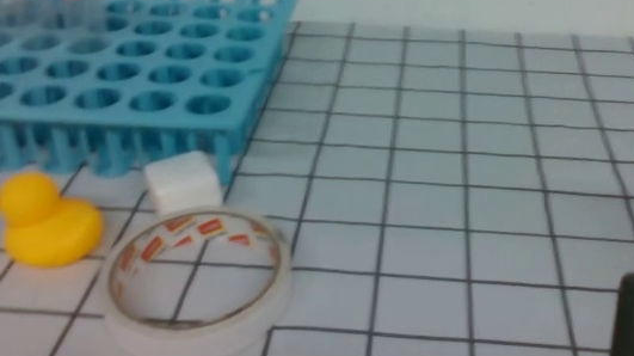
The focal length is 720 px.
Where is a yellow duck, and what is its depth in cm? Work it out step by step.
Pixel: (54, 229)
Opposite edges: (51, 179), (51, 265)
Size in the image = 265 − 179 = 86 px
True size ≈ 4.4 cm
Distance = focal length × true size ÷ size in the image = 720 × 4.4 ÷ 86 = 36.8 cm
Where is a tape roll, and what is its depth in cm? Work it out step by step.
Pixel: (176, 343)
Opposite edges: (105, 304), (291, 267)
Size in the image = √((291 − 105)² + (304 − 267)²) = 190 px
True size ≈ 8.7 cm
Distance = focal length × true size ÷ size in the image = 720 × 8.7 ÷ 190 = 33.0 cm
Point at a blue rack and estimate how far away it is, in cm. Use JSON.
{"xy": [171, 79], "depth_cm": 45.9}
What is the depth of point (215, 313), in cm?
35.3
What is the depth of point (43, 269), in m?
0.37
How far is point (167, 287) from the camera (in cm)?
36.7
